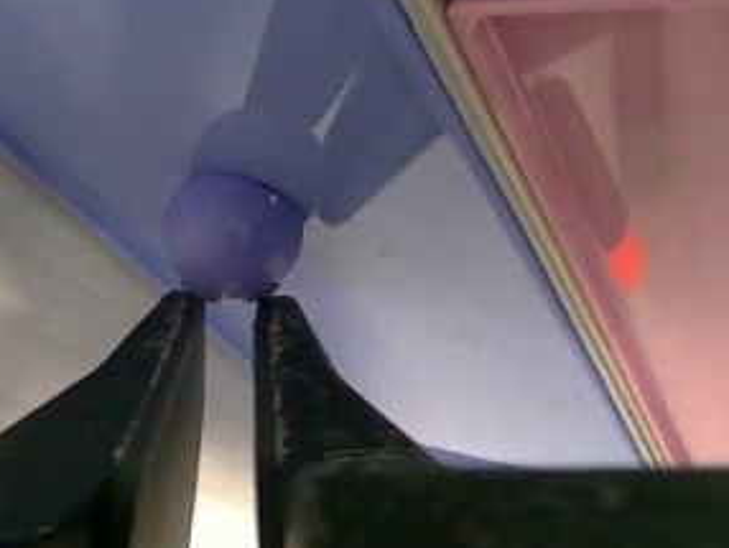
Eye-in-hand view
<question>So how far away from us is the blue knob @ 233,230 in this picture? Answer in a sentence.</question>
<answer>The picture puts the blue knob @ 233,230 at a depth of 13.0cm.</answer>
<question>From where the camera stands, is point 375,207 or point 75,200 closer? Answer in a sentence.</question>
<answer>The nearer to the camera, of point 375,207 and point 75,200, is point 375,207.</answer>
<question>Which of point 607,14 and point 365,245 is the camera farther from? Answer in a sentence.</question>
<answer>Between point 365,245 and point 607,14, the one that lies farther from the camera is point 365,245.</answer>
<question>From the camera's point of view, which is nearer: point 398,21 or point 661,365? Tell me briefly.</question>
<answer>Depth-wise, of point 398,21 and point 661,365, the nearer is point 398,21.</answer>
